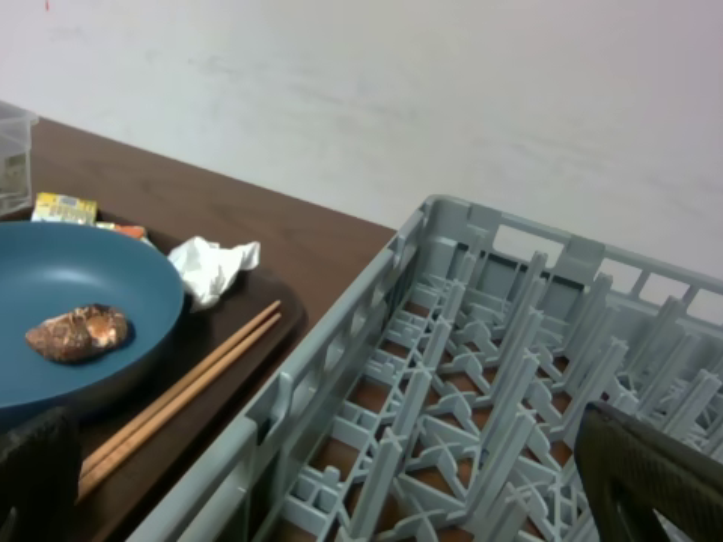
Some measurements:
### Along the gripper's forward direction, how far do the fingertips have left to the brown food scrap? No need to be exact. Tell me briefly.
It's 21 cm.

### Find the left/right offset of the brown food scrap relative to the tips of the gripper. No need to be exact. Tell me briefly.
Approximately 16 cm to the left.

